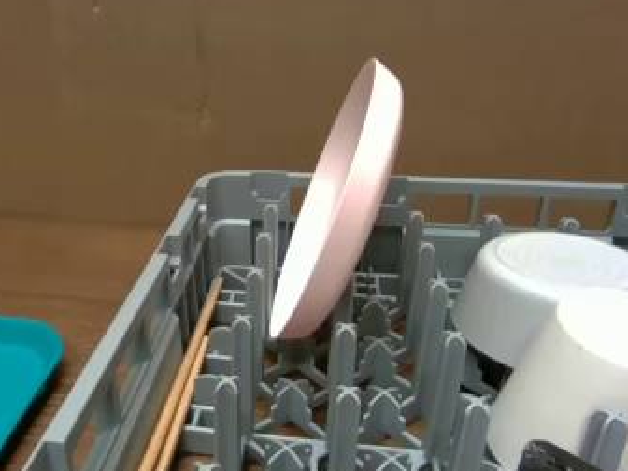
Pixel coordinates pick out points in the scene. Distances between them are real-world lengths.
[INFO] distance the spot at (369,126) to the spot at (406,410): 173 millimeters
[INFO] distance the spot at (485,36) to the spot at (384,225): 191 millimeters
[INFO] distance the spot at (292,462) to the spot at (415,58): 387 millimeters
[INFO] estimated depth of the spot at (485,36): 553 millimeters
